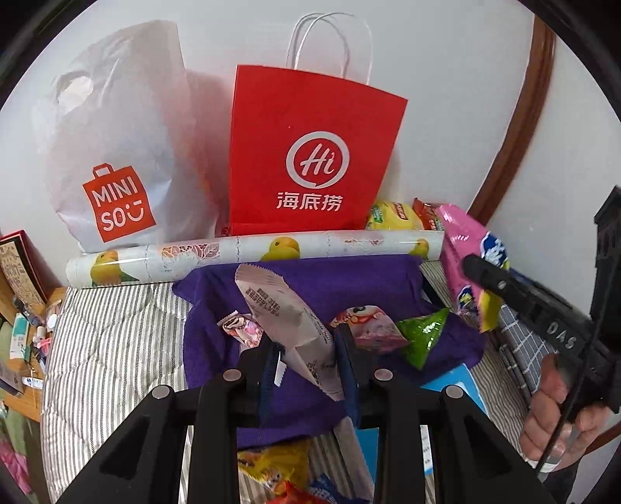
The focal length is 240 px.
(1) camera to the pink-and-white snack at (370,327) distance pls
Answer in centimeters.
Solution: Roughly 23.9cm
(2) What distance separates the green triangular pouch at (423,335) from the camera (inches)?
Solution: Roughly 10.1in
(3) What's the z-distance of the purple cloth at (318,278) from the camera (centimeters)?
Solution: Roughly 33.5cm
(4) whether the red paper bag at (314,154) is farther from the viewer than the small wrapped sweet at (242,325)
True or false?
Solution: True
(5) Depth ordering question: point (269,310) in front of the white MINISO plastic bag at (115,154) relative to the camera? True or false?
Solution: True
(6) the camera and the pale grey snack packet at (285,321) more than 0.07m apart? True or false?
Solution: True
